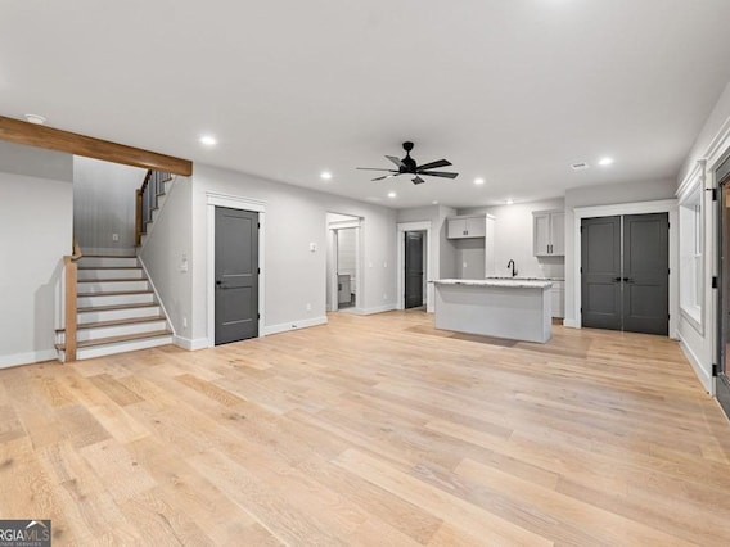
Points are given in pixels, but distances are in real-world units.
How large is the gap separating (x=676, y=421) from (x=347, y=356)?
333cm

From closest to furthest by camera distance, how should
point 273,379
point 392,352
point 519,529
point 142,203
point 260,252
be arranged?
point 519,529 < point 273,379 < point 392,352 < point 260,252 < point 142,203

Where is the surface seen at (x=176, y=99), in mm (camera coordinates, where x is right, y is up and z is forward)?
(-1653, 1537, 3273)

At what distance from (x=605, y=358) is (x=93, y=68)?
5932 mm

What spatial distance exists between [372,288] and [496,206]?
3.57 m

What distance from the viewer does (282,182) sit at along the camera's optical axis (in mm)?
6387

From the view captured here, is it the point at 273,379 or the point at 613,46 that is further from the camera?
the point at 273,379

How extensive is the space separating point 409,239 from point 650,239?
515 centimetres

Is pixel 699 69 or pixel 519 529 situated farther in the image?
pixel 699 69

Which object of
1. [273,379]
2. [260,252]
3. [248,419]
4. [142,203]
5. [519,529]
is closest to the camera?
[519,529]

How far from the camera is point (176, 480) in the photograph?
208cm

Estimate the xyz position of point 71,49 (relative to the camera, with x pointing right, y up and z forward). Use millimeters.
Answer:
(-1982, 1520, 2545)

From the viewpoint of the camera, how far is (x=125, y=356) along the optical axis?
4.85 meters

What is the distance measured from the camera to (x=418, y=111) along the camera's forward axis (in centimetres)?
338

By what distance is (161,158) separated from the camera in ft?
16.1

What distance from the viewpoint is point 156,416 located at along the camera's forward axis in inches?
116

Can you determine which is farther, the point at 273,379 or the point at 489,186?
the point at 489,186

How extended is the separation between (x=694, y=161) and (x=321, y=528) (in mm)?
5038

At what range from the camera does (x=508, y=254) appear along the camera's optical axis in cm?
830

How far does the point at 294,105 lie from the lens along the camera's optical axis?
3.35 metres

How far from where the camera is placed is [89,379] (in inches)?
154

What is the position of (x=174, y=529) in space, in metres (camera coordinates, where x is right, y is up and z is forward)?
(-0.87, -1.17, 1.70)

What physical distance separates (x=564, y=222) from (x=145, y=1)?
7220 millimetres
